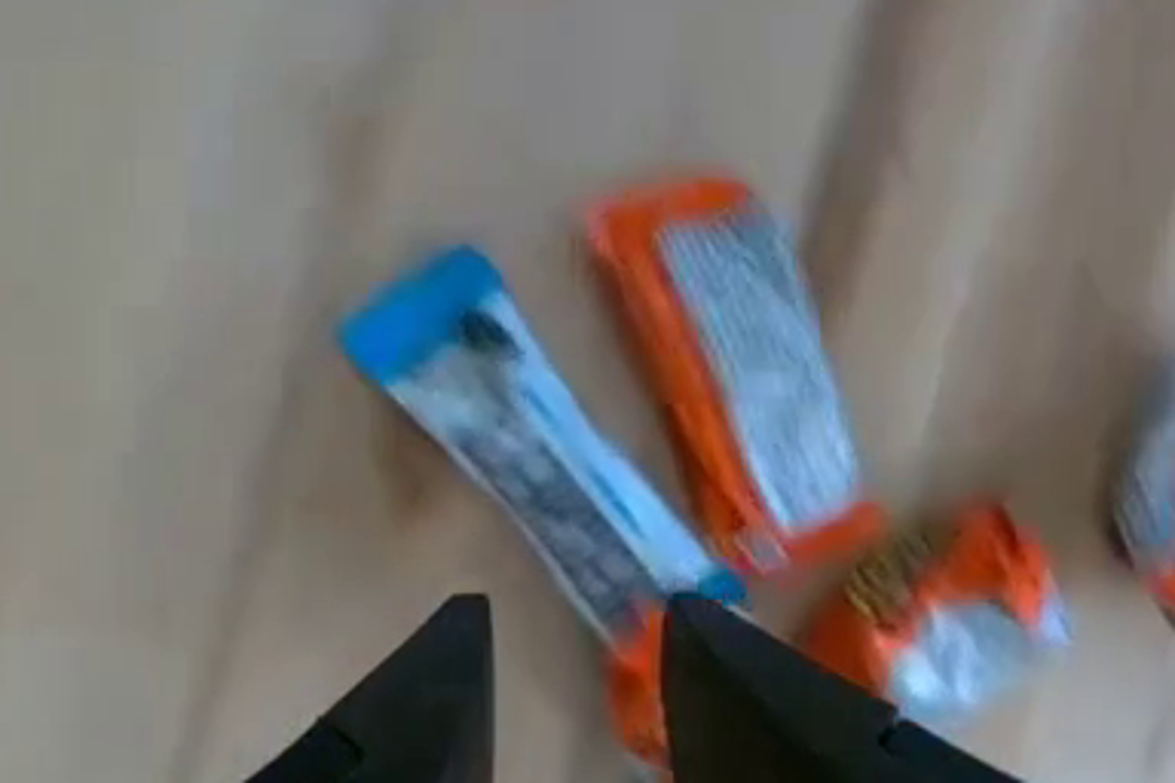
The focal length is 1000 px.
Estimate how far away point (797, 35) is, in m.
0.215
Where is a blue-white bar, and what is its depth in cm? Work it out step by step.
Location: (527, 466)
Endpoints: (397, 278), (647, 614)
Span in pixels = √((647 − 397)² + (614 − 278)²) = 419 px
Real span ≈ 8.5 cm
Distance = focal length × real span ÷ span in pixels = 1000 × 8.5 ÷ 419 = 20.3 cm
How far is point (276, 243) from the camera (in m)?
0.202
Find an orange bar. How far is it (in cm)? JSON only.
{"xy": [738, 359], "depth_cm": 20.4}
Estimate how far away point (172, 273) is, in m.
0.199
